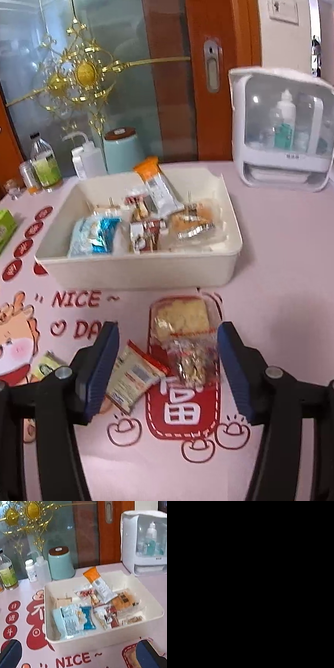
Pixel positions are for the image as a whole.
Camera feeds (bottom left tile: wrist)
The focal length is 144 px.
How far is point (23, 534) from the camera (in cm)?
59.4
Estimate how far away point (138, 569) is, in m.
0.59
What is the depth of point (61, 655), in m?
0.37
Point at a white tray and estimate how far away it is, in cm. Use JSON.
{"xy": [55, 641], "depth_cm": 30.6}
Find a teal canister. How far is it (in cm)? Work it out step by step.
Position in the image: (60, 563)
Edges: (49, 565), (71, 560)
Size in pixels = sqrt((71 - 49)^2 + (565 - 560)^2) = 23 px
Real size: about 10.0 cm
Distance = focal length * real size / size in pixels = 144 * 10.0 / 23 = 62.6 cm
